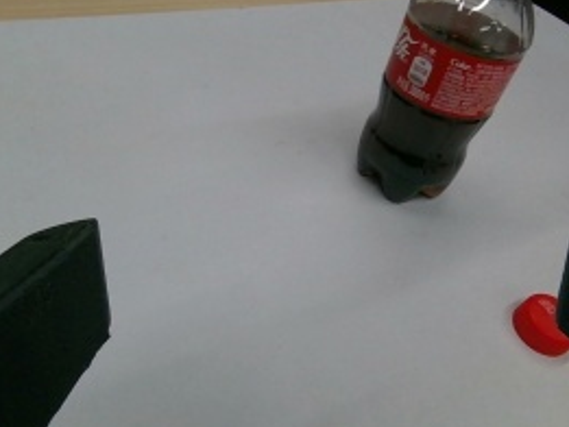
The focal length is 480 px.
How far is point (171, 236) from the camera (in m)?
0.227
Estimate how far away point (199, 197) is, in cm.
24.7
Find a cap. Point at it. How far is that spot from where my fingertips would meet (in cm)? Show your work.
Where the fingertips would meet: pixel (343, 239), depth ≈ 11.2 cm
Cap: pixel (541, 325), depth ≈ 22.6 cm
Ahead = object depth − fingertip depth = 22.6 − 11.2 = 11.4 cm
Right of the fingertips ≈ 10.6 cm
Down from the fingertips ≈ 4.3 cm
Total distance = √(ahead² + right² + down²) = √(11.4² + 10.6² + 4.3²) = 16.1 cm
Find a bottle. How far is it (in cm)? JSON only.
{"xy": [441, 90], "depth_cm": 23.1}
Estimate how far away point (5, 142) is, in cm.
24.1
